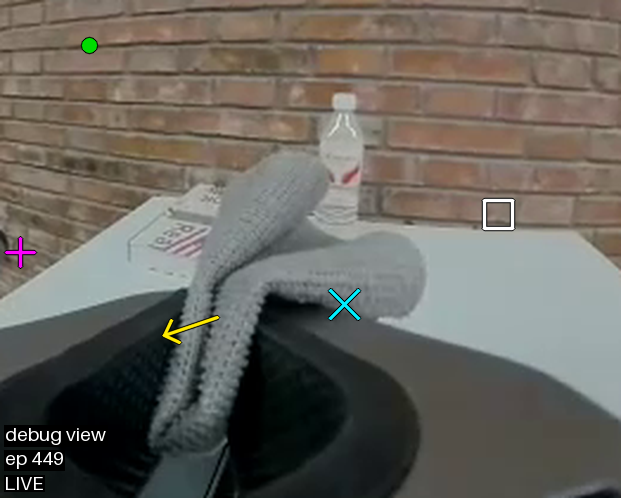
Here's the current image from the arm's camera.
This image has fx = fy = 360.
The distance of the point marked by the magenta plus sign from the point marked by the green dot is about twenty-six inches.
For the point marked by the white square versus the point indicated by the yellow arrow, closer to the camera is the point indicated by the yellow arrow.
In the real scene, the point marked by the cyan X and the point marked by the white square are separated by twenty-six inches, point to point.
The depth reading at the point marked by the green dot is twenty-two inches.
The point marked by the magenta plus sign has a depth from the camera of thirty-three inches.
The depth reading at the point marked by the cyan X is three inches.
